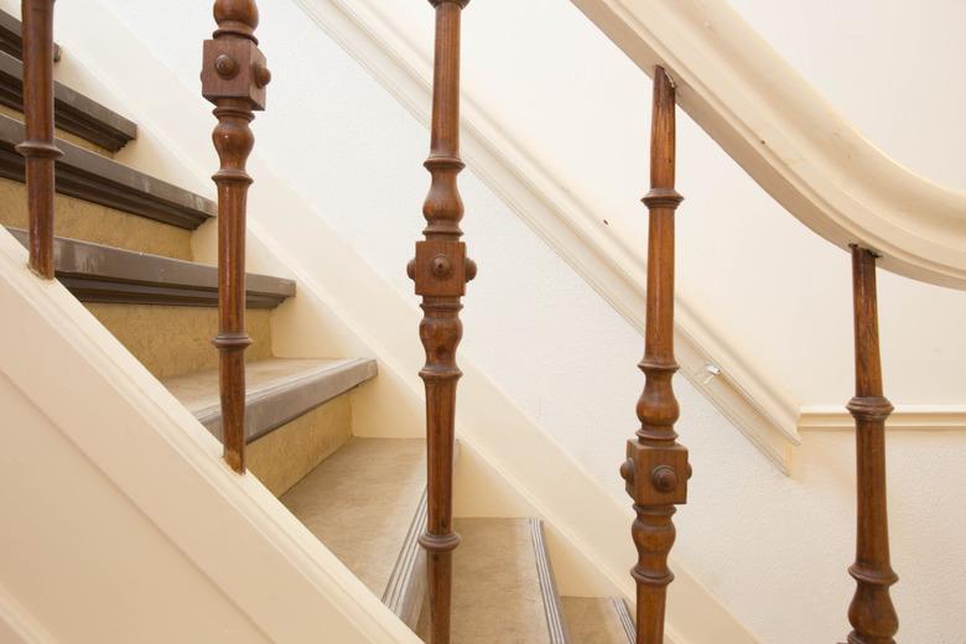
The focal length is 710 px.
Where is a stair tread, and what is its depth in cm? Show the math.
Position in the image: (149, 278)
Endpoints: (10, 233), (292, 295)
Span in pixels = √((292 - 10)² + (295 - 233)²) = 289 px
Actual span ≈ 48.9 cm
Depth = focal length · actual span / span in pixels = 710 · 48.9 / 289 = 120.1 cm
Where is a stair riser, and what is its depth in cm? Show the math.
Position in the image: (177, 336)
Endpoints: (88, 310), (270, 343)
Span in pixels = √((270 - 88)² + (343 - 310)²) = 185 px
Actual span ≈ 35.1 cm
Depth = focal length · actual span / span in pixels = 710 · 35.1 / 185 = 134.7 cm
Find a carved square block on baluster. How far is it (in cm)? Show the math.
Position in the image: (234, 71)
Endpoints: (204, 45), (264, 98)
Span in pixels = √((264 - 204)² + (98 - 45)²) = 80 px
Actual span ≈ 8.8 cm
Depth = focal length · actual span / span in pixels = 710 · 8.8 / 80 = 78.1 cm
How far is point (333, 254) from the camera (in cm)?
191.4
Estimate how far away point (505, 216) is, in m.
1.893
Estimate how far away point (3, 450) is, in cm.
79.1
